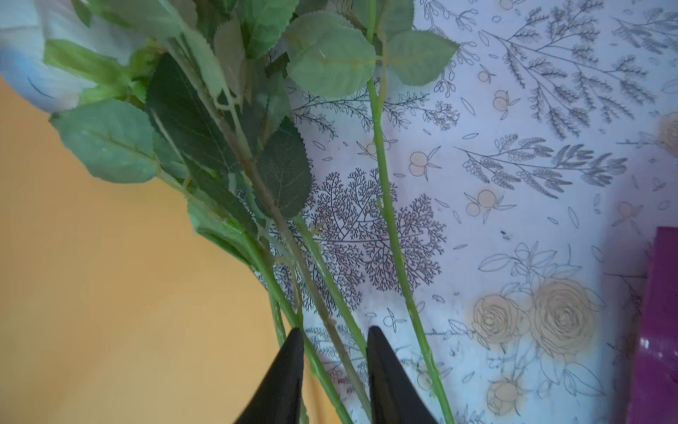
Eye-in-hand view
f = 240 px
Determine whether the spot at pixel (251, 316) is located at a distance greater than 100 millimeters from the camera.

yes

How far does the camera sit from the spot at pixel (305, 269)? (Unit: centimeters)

Roughly 13.5 centimeters.

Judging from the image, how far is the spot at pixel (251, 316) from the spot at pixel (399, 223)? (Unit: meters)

Straight line: 0.101 meters.

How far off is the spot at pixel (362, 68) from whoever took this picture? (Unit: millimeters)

131 millimeters.

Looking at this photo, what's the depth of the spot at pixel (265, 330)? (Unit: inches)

5.4 inches.

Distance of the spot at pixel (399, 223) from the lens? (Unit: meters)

0.146 meters or so.

